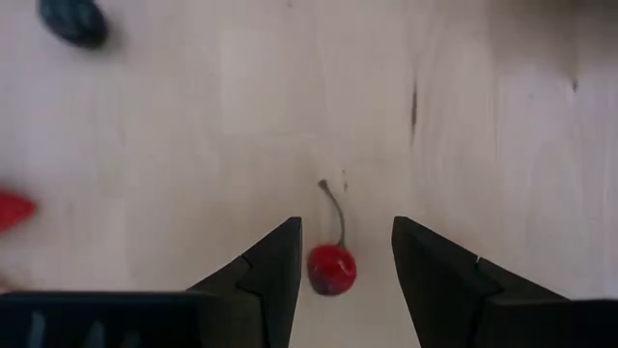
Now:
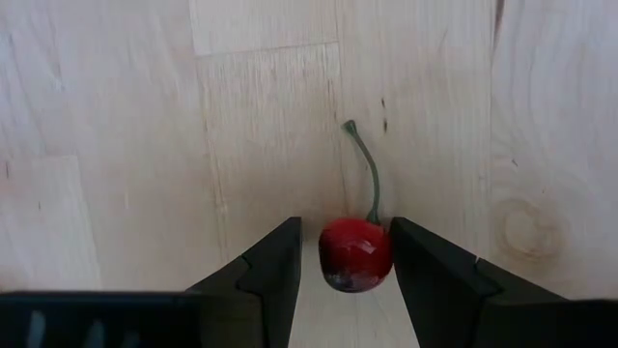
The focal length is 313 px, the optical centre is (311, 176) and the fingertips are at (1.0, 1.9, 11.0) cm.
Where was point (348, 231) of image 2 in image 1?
[325, 253]
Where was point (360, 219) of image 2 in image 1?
[334, 245]
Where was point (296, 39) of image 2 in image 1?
[292, 130]
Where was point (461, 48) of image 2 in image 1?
[391, 142]
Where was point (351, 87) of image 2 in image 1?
[323, 160]
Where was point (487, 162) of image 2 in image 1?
[412, 212]
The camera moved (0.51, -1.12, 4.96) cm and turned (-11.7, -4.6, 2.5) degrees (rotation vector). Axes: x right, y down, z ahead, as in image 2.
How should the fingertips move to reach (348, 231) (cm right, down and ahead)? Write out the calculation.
Match in image 1: (325, 253)
Lens distortion: small
Without the rotation = (325, 253) rotated by (11.7, 4.6, -2.5) degrees = (352, 187)
Parallax in y = 187 - 231 = -44 px
Pixels from centre = 187 - 176 = 11 px
Depth = (focal length * move down - pixels from centre * move ahead) / parallax = (313 * (-1.12) - 11 * 4.96) / (-44) = (-350.56 - 54.56) / (-44) = -405.12 / (-44) = 9.2 cm
Right of the camera = (x - centre x) * depth / focal length = (348 - 311) * 9.2 / 313 = 1.1 cm
Down from the camera = (y - centre y) * depth / focal length = (231 - 176) * 9.2 / 313 = 1.6 cm
From the fingertips = (right, down, depth) - fingertips = (1.1, 1.6, 9.2) - (1.0, 1.9, 11.0) = (0.1, -0.3, -1.8) cm
If I closed now, would that point be between the fingertips? yes
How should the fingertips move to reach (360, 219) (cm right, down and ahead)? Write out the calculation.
Match in image 1: (334, 245)
Lens distortion: small
Without the rotation = (334, 245) rotated by (11.7, 4.6, -2.5) degrees = (360, 179)
Parallax in y = 179 - 219 = -40 px
Pixels from centre = 179 - 176 = 3 px
Depth = (focal length * move down - pixels from centre * move ahead) / parallax = (313 * (-1.12) - 3 * 4.96) / (-40) = (-350.56 - 14.88) / (-40) = -365.44 / (-40) = 9.1 cm
Right of the camera = (x - centre x) * depth / focal length = (360 - 311) * 9.1 / 313 = 1.4 cm
Down from the camera = (y - centre y) * depth / focal length = (219 - 176) * 9.1 / 313 = 1.3 cm
From the fingertips = (right, down, depth) - fingertips = (1.4, 1.3, 9.1) - (1.0, 1.9, 11.0) = (0.4, -0.6, -1.9) cm
If I closed now, would that point be between the fingertips? maybe
